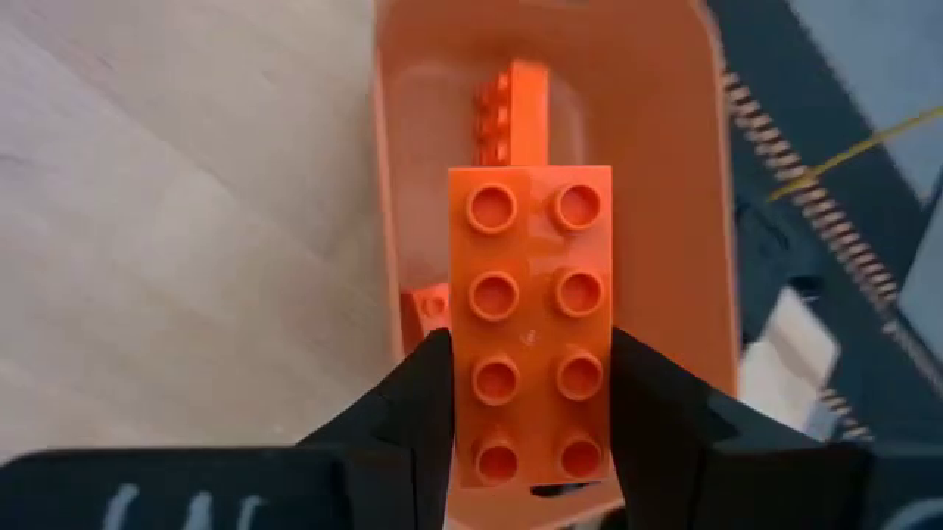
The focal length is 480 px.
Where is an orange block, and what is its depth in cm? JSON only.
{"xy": [528, 212], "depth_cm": 9.2}
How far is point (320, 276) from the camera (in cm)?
20.6
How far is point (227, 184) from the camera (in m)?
0.19
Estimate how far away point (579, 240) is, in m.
0.09
